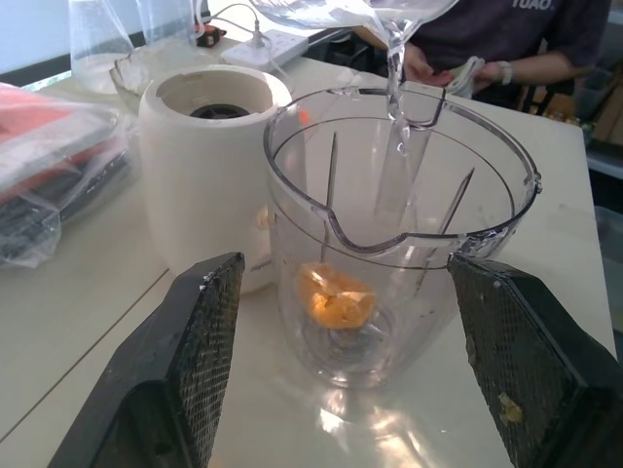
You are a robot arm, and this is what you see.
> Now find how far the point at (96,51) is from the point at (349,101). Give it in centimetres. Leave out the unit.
49.5
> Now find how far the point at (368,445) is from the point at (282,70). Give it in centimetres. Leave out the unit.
57.8
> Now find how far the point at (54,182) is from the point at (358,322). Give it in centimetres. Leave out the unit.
29.8
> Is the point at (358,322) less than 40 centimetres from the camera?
yes
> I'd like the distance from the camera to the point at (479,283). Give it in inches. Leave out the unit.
3.4
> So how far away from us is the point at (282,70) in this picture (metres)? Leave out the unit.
0.646
